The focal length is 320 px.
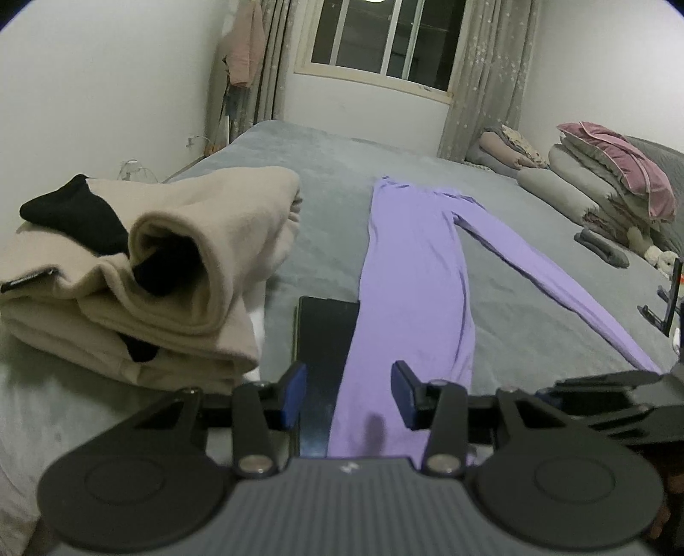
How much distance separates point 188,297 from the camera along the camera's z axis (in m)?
0.131

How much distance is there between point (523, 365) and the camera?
10.27 inches

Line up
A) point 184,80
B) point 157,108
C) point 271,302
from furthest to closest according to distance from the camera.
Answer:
point 184,80 > point 157,108 > point 271,302

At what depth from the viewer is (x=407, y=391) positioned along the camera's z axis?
0.120 m

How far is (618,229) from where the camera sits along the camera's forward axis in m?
1.069

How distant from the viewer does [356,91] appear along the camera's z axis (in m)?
2.326

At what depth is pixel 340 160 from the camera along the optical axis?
2.951 feet

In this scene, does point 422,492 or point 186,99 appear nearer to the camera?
point 422,492

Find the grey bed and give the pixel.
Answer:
(324, 170)

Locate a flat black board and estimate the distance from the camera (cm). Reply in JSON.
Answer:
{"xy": [324, 337], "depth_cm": 22.9}

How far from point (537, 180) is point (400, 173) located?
95.6cm

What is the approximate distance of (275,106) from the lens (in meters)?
2.222

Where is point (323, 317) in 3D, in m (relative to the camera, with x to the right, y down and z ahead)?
(-0.022, 0.019, 0.249)

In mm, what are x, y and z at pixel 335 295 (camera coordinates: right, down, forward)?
(-15, 2, 288)

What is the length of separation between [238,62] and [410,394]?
2.477 metres

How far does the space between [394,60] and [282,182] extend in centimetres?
295.0

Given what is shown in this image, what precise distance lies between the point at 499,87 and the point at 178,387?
3222 millimetres

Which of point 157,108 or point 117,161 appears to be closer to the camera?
point 117,161

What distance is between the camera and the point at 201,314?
0.125 metres
